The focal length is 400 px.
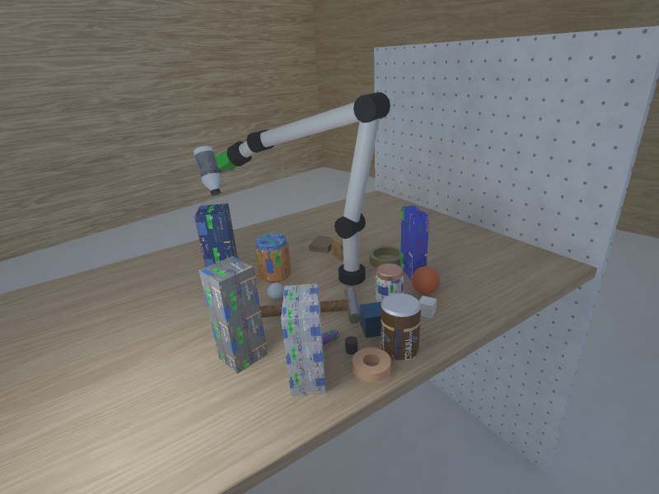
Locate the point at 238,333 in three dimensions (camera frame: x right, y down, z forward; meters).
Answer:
(-0.166, 0.157, 0.727)

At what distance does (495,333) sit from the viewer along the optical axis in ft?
2.747

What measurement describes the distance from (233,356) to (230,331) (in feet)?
0.189

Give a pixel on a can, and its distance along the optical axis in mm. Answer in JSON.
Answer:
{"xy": [400, 326], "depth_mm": 721}

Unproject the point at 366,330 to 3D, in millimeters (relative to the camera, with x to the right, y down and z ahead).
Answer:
(75, 172, 819)

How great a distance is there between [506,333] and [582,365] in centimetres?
76.7

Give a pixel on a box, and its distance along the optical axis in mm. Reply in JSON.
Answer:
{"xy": [215, 233], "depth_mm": 968}

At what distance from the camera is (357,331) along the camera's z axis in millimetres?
849

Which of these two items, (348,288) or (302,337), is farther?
(348,288)

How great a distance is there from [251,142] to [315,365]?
2.226 ft

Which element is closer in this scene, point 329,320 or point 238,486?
point 238,486

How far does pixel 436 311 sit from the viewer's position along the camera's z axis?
0.896m

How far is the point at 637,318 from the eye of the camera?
2085 millimetres

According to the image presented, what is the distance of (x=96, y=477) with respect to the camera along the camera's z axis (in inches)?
22.82

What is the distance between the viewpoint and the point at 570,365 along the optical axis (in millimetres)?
1171

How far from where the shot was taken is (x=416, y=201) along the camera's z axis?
4.992 ft

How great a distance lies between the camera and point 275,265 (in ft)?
3.371

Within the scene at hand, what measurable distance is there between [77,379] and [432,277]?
30.05 inches

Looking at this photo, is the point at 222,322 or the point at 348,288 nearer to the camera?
the point at 222,322

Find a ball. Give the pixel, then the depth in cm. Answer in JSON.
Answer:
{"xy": [275, 291], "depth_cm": 95.1}
